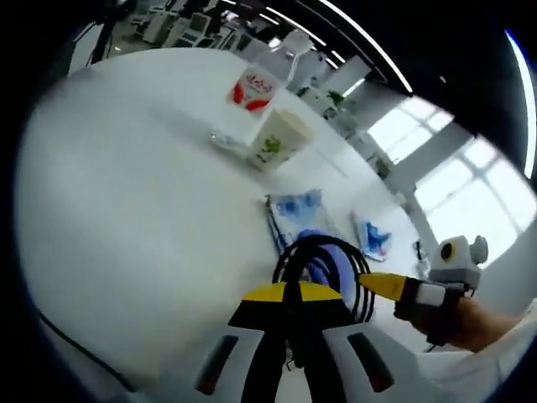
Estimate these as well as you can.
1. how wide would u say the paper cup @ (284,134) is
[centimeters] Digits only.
5.8
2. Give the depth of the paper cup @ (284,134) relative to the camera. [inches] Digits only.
8.2
